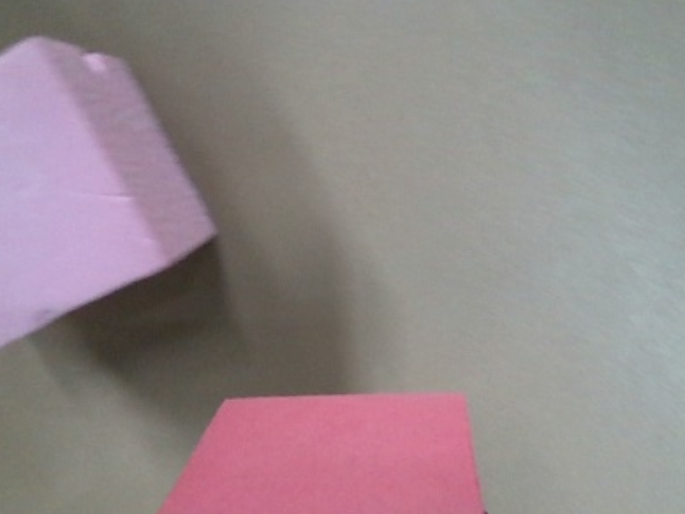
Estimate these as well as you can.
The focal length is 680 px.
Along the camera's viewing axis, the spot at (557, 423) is 0.228 metres out.
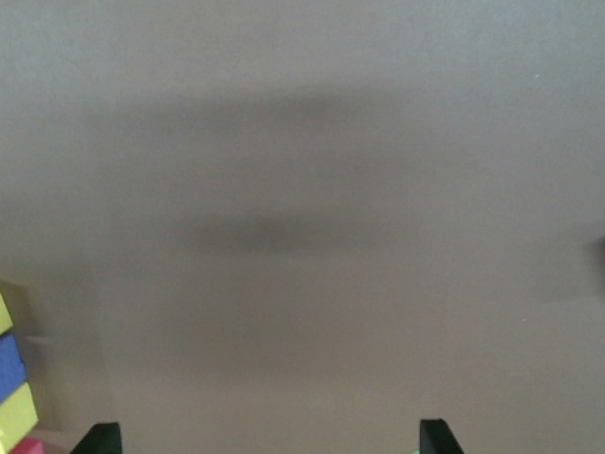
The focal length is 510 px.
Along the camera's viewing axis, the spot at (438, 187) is 0.432 metres out.
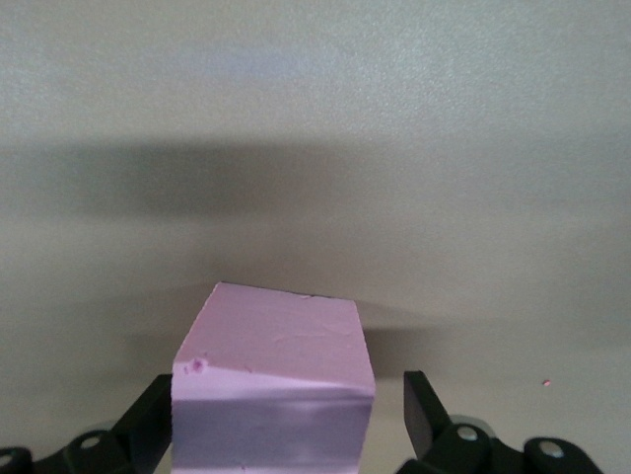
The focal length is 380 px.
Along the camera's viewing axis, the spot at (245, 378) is 0.111 metres out.
